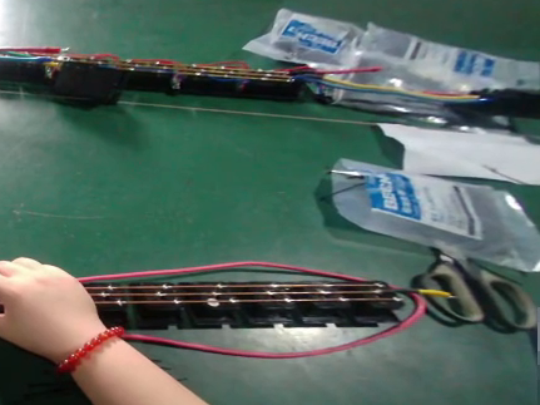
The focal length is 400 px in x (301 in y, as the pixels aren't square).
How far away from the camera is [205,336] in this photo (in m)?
0.41

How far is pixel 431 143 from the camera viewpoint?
0.81 m

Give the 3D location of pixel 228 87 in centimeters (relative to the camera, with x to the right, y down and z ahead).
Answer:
(-5.6, -23.8, 72.2)

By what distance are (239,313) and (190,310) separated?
5.2 cm

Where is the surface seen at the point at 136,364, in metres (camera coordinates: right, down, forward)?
(-0.077, 0.154, 0.284)

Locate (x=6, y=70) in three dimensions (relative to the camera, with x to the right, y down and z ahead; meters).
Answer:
(-0.355, -0.284, 0.552)

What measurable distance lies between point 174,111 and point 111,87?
0.11m

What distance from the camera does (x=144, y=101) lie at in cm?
64.8

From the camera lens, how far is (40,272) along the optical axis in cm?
30.4

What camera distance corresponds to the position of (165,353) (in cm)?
38.2

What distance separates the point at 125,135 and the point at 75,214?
0.20 m

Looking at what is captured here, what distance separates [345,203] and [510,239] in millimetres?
184

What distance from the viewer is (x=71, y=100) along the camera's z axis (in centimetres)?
57.9

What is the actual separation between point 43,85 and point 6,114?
0.10m

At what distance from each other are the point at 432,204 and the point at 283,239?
184mm

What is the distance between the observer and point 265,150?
663 millimetres

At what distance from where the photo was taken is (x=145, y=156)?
0.56 metres

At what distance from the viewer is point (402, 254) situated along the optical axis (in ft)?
2.03
